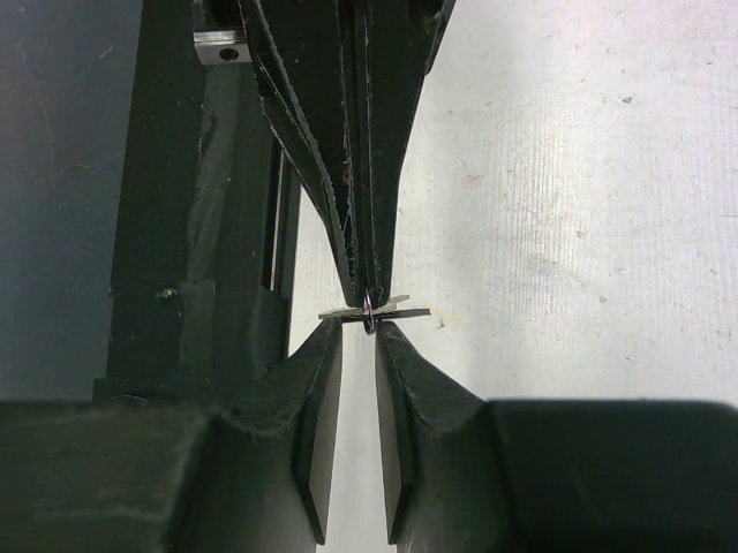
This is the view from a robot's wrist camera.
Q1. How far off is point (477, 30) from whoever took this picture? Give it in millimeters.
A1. Approximately 322 mm.

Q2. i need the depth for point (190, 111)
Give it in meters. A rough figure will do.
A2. Approximately 0.37 m.

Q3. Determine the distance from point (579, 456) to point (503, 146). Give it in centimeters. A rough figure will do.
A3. Approximately 30 cm.

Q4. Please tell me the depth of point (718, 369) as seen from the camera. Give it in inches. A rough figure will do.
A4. Approximately 10 in.

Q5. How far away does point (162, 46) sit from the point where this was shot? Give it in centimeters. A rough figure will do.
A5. Approximately 38 cm.

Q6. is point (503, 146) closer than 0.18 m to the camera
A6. No.

